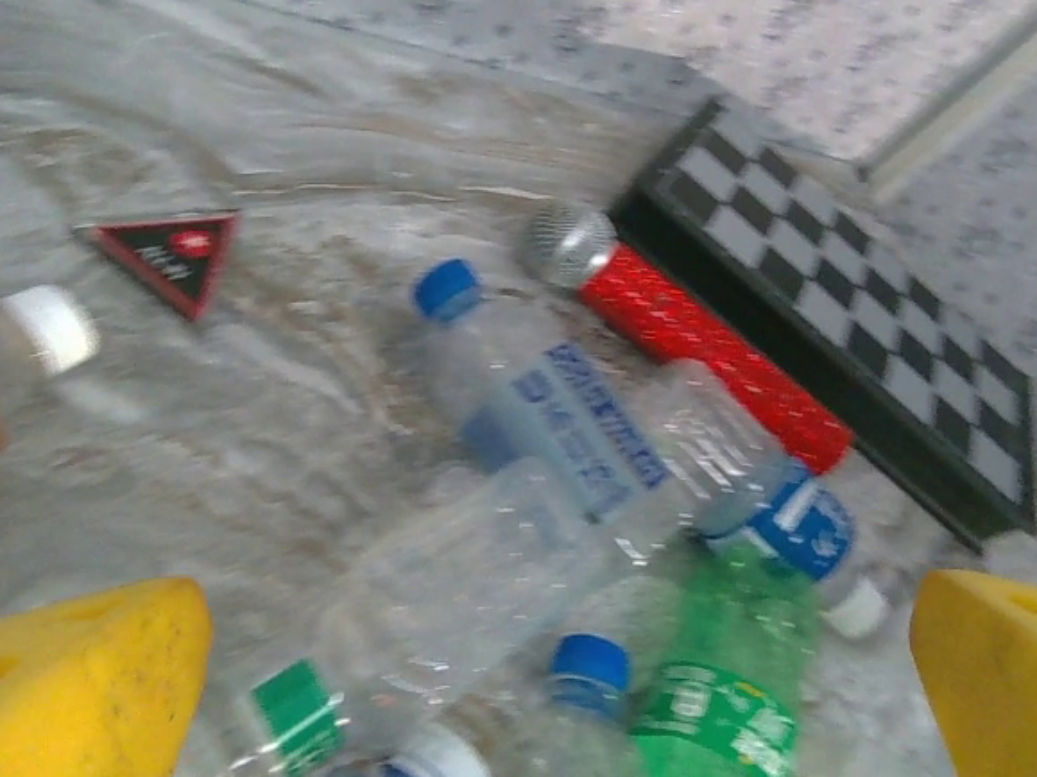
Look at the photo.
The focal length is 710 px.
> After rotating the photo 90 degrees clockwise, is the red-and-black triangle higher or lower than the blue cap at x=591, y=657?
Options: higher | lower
higher
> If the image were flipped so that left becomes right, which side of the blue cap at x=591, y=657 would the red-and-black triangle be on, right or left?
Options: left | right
right
